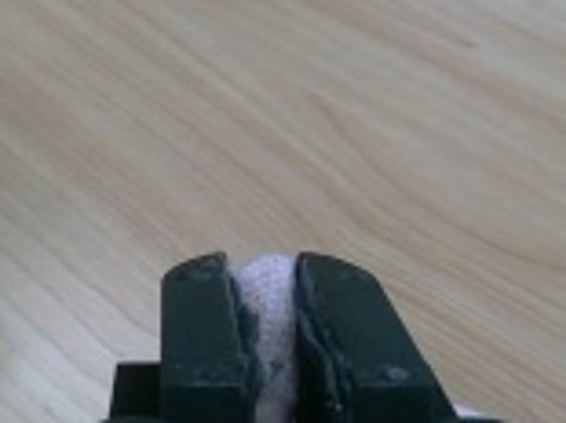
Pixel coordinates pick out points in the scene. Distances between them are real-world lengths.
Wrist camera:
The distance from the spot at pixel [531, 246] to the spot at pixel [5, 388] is 14.6 cm.
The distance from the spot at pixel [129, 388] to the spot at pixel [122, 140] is 16.3 cm.
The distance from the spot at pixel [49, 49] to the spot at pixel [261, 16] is 7.4 cm.
